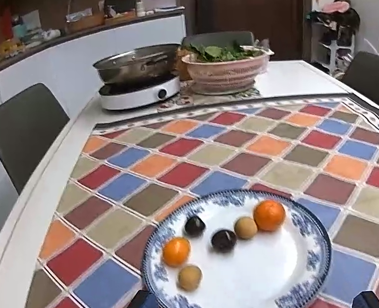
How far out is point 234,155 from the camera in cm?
54.1

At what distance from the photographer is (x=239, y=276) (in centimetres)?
30.5

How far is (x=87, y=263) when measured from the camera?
1.203 ft

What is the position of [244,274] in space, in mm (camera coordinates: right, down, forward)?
(58, 129, 306)

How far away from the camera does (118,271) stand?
0.345 m

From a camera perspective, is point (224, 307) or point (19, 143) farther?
point (19, 143)

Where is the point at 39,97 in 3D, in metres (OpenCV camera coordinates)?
(-0.525, -0.212, 0.961)

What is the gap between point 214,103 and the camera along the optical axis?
2.626 ft

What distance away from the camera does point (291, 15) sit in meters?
2.246

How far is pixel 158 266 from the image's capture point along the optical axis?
328 millimetres

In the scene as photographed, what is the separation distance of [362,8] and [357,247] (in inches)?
83.60

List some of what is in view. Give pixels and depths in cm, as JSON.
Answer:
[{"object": "blue-and-white plate", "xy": [259, 275], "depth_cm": 30.0}, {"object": "steel pan", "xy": [130, 69], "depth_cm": 80.1}]

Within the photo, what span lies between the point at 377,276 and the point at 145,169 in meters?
0.413

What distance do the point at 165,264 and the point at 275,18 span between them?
7.883 ft

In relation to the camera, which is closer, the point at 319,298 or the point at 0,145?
the point at 319,298

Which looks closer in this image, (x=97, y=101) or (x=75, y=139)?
(x=75, y=139)

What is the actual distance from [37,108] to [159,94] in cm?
44.5

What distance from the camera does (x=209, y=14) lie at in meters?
2.248
